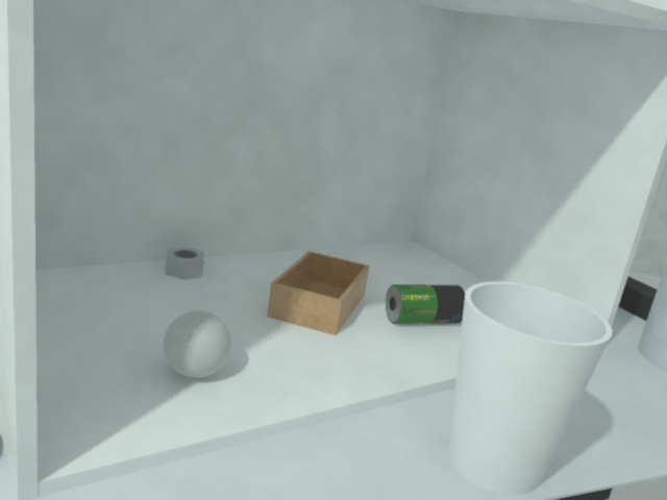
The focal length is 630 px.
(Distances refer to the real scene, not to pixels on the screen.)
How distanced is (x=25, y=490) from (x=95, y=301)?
205mm

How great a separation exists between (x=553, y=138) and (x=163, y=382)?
40.8 cm

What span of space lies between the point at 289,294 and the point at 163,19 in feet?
0.800

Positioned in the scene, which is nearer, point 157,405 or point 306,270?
point 157,405

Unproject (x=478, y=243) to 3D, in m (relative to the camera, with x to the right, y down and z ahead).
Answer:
(0.154, -0.007, 0.666)

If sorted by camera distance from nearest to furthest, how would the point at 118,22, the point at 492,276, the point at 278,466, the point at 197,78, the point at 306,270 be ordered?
the point at 278,466 < the point at 118,22 < the point at 197,78 < the point at 306,270 < the point at 492,276

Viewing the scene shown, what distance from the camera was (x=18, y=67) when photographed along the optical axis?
0.767ft

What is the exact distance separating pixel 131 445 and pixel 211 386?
0.072 metres

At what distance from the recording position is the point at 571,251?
573mm

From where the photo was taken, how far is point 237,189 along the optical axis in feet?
1.965

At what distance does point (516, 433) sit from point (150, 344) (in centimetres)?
24.8

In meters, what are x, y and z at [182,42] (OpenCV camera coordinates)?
(-0.125, -0.173, 0.522)

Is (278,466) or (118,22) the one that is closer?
(278,466)

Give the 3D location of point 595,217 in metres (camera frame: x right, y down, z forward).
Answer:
(0.230, -0.029, 0.551)

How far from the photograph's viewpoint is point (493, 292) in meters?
0.380

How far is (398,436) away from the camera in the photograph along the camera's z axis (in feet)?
1.286

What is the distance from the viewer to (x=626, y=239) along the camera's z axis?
529 mm

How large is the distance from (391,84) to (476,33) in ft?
0.334

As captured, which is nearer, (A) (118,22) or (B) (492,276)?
(A) (118,22)

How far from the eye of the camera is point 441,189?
70.7 cm

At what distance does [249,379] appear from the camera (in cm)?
41.3

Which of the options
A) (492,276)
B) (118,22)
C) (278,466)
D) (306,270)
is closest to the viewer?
(278,466)

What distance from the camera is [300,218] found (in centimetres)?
65.2
